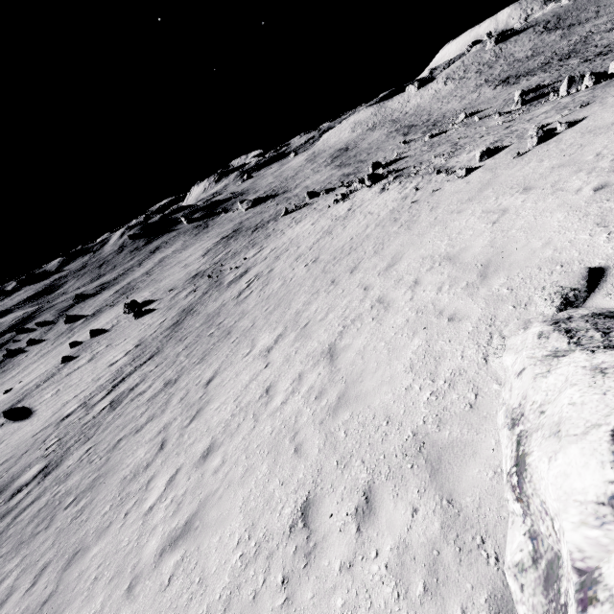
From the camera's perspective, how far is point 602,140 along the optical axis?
8.32 meters

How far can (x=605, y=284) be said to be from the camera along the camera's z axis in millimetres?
4648

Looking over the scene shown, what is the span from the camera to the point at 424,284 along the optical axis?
8.26 metres

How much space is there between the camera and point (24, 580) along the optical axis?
8.02m

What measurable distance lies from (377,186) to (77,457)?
27057 mm

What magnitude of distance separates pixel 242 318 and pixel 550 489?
1429cm

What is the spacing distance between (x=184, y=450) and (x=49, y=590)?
396 centimetres

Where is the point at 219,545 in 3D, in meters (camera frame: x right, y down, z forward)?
(-1.59, 4.31, 5.55)

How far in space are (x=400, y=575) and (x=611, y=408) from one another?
288 centimetres

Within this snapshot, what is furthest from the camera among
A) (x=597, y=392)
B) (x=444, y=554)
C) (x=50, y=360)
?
(x=50, y=360)

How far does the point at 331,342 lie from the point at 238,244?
35.9m

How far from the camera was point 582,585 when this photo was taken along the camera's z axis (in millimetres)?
2043

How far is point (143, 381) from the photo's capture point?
51.4 feet

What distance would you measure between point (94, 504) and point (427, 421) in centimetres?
1015

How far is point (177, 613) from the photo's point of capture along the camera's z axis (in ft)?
16.4

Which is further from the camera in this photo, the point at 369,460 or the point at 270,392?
the point at 270,392

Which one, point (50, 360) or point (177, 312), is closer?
point (177, 312)

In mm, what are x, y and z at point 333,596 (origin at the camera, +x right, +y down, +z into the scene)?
(331, 3625, 3848)

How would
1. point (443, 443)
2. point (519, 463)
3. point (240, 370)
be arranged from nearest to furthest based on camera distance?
point (519, 463), point (443, 443), point (240, 370)

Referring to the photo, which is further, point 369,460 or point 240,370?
point 240,370

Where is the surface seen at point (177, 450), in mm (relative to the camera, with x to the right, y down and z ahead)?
(-3829, 4256, 9109)

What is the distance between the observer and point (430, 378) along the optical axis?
5562 mm

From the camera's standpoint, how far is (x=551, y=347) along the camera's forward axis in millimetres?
3859
